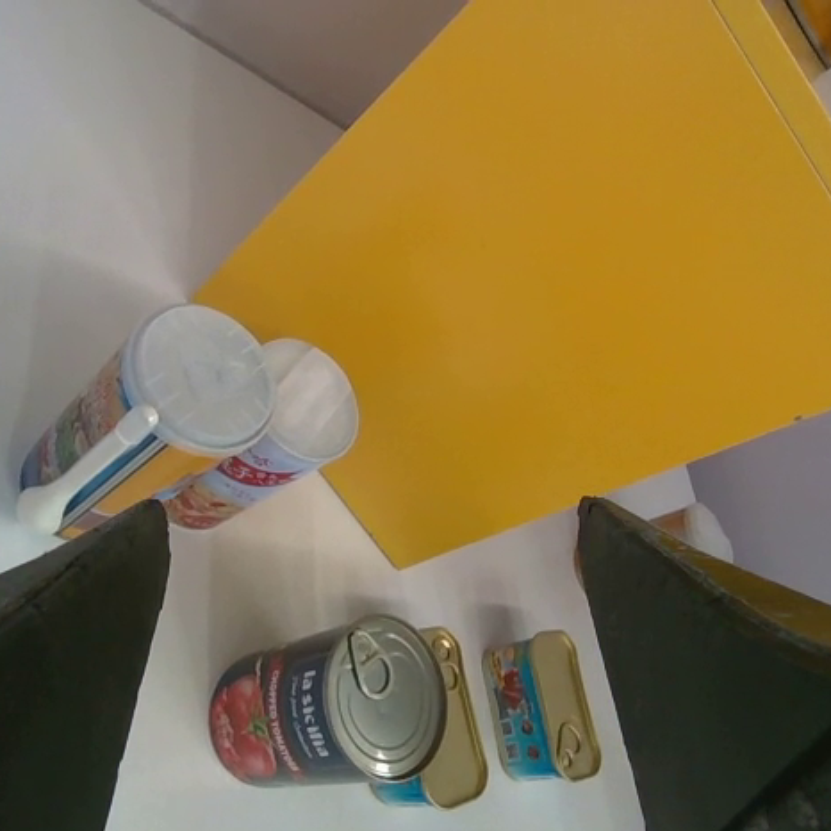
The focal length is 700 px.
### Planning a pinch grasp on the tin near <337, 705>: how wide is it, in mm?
66 millimetres

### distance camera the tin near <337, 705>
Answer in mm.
305 millimetres

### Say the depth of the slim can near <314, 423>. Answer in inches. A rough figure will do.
13 inches

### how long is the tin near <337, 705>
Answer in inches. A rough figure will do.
5 inches

